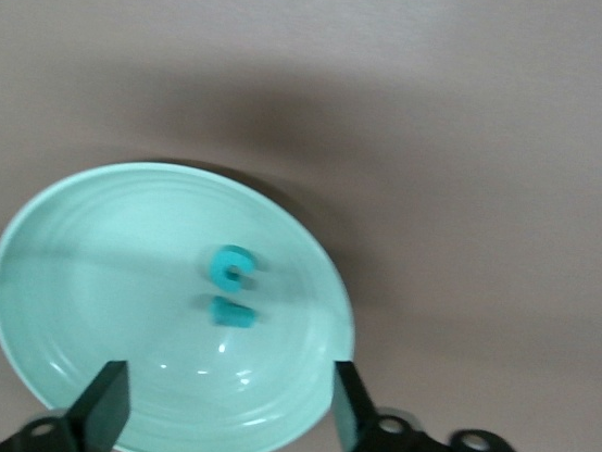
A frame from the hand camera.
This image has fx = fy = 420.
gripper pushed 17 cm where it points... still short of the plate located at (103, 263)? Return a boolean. false
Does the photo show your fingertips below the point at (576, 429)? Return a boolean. false
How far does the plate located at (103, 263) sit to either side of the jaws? left: 7.8 cm
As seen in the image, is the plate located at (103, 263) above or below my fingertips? above
